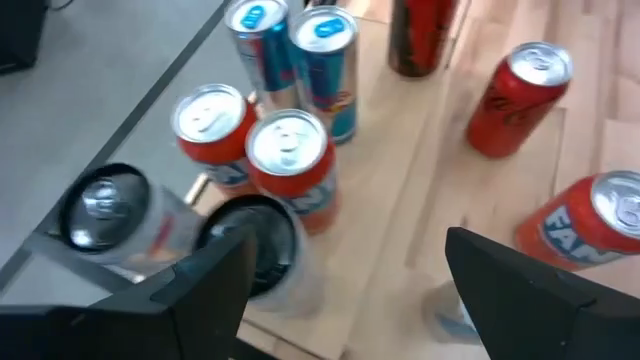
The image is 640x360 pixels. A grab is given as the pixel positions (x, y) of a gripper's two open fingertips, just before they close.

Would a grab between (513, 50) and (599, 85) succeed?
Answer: No

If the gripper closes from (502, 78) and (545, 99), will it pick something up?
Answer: No

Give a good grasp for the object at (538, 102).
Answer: [[483, 70], [567, 108]]

